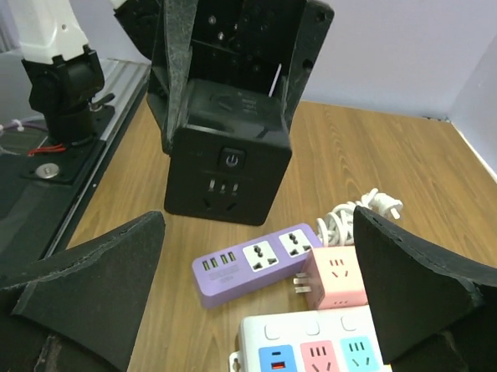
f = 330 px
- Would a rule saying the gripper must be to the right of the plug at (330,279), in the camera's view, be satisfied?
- No
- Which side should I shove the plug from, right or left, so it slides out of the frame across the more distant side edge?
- Right
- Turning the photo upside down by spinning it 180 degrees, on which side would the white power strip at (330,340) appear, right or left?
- Left
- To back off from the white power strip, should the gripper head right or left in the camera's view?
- Left
